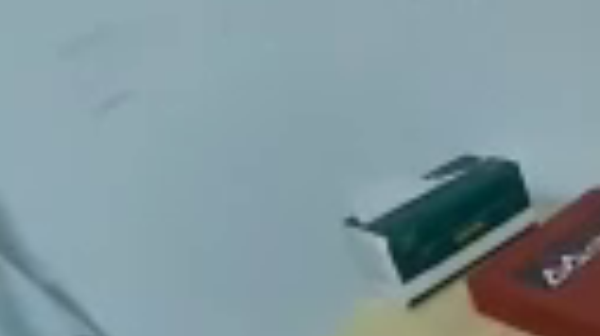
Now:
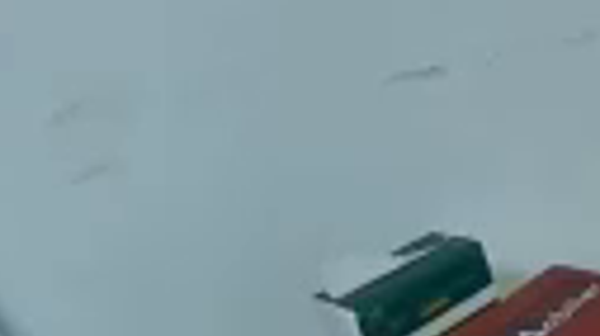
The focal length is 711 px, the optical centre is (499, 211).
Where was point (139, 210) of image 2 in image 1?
[161, 141]
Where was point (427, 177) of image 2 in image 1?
[463, 96]
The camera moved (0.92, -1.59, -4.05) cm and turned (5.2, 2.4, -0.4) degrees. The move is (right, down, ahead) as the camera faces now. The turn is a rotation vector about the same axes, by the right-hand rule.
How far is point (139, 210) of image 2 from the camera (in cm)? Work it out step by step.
Same point in image 1: (161, 141)
Lens distortion: too large to triangulate
Depth by eye ≈ 99.0 cm
